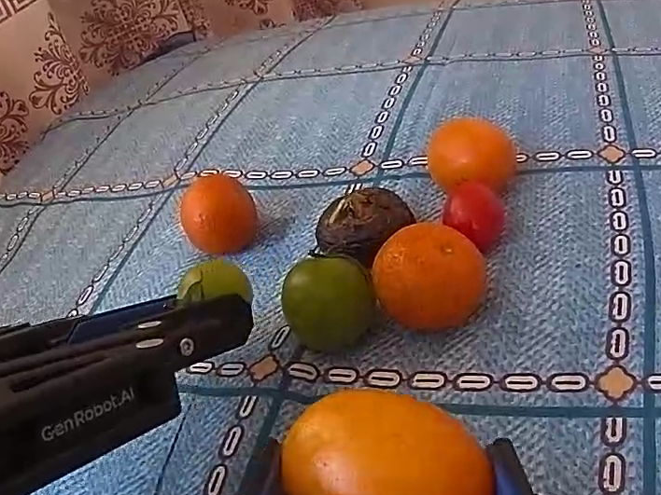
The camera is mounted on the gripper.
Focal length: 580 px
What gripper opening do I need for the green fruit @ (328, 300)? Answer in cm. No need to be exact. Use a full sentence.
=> The width across the green fruit @ (328, 300) works out to 3 cm.
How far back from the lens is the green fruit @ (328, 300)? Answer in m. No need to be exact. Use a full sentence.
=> The distance between the lens and the green fruit @ (328, 300) is 0.20 m.
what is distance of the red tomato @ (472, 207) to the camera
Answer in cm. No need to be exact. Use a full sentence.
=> From the viewpoint of this photo, the red tomato @ (472, 207) is 22 cm away.
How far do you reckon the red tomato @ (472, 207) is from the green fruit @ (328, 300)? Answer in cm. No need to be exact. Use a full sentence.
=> A straight line from the red tomato @ (472, 207) to the green fruit @ (328, 300) would be 7 cm long.
